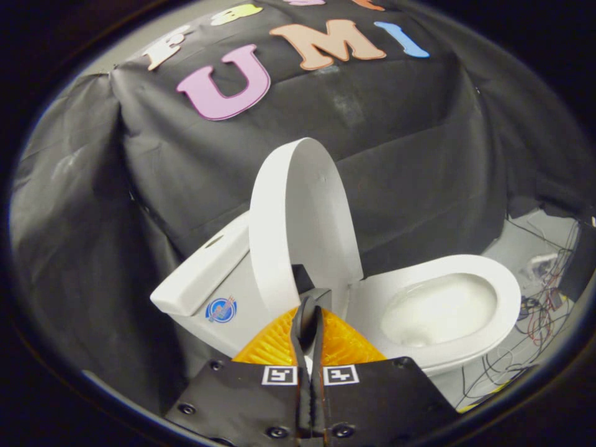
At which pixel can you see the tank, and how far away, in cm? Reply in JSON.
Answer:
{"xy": [200, 275], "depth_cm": 22.9}

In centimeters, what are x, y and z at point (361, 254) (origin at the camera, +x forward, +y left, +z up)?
(69.7, -22.7, -12.6)

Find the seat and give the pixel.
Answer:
[506, 292]

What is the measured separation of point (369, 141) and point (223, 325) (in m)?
0.666

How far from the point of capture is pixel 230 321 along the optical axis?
0.764 feet

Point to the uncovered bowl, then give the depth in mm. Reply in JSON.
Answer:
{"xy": [438, 310], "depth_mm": 346}

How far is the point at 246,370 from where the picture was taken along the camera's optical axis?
0.060m

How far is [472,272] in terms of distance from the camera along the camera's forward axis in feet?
0.977

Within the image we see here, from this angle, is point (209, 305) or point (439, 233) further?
point (439, 233)

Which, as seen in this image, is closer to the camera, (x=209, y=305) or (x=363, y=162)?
(x=209, y=305)

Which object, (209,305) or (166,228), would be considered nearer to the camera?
(209,305)

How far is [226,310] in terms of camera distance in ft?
0.777

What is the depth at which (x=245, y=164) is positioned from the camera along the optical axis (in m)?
0.587

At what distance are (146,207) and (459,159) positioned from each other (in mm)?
1169

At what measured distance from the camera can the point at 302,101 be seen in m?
0.525

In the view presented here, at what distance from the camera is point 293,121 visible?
0.552m

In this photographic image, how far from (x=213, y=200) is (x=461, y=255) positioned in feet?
2.312

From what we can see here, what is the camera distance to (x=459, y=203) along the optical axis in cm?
62.4

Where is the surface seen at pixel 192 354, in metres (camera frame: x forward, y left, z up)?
(0.379, 0.296, -0.393)

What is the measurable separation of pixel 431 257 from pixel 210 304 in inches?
32.09
